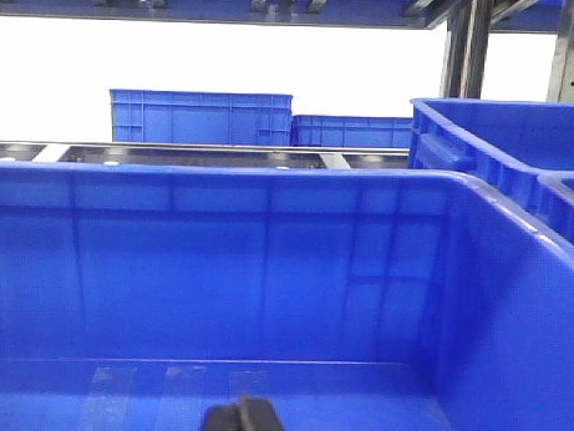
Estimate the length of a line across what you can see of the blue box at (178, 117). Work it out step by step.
Actual size ≈ 32.7 cm
Edge pixels: (113, 115), (289, 121)
Apparent size = √((289 - 113)² + (121 - 115)²) = 176 px
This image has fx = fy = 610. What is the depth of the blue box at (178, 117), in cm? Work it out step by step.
Distance = focal length · actual size / apparent size = 610 · 32.7 / 176 = 113.3 cm
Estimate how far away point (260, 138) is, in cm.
114.4
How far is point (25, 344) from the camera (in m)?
0.459
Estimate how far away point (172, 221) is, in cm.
41.6
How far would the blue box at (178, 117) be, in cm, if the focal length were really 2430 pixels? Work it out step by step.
Distance = focal length · actual size / apparent size = 2430 · 32.7 / 176 = 451.5 cm
